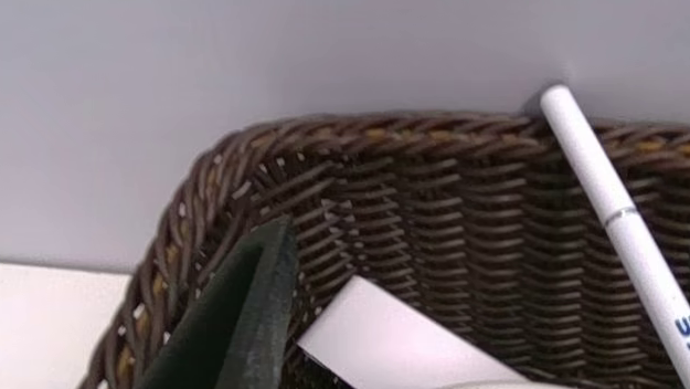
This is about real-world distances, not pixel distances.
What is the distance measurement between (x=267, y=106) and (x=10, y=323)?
0.187 m

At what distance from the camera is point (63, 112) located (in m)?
0.268

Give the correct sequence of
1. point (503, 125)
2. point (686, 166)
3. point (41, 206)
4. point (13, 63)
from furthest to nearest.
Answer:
point (41, 206) > point (13, 63) > point (503, 125) > point (686, 166)

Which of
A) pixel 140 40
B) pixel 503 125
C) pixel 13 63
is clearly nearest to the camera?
pixel 503 125

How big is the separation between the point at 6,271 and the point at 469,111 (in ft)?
0.844

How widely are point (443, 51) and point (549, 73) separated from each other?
0.101 ft

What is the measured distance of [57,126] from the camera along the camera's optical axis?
274 millimetres

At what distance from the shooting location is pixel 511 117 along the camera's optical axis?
213 millimetres

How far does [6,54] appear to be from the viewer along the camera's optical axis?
251mm

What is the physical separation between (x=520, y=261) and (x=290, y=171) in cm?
7.9

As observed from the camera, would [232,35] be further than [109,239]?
No

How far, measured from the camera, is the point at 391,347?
21.4cm

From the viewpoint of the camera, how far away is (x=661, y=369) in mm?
239

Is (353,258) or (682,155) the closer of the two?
(682,155)

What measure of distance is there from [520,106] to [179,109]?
0.114 meters

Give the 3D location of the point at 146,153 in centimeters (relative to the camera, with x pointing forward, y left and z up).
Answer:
(27.4, 7.2, 1.5)

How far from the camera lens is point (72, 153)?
28.6 cm

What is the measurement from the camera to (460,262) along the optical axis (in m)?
0.237

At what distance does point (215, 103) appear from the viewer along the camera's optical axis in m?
0.245

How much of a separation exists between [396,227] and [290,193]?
0.115 ft

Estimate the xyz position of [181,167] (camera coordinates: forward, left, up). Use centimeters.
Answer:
(27.6, 6.0, 0.9)

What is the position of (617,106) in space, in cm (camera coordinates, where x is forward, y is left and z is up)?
(20.3, -8.0, 2.6)

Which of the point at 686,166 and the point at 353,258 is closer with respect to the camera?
the point at 686,166
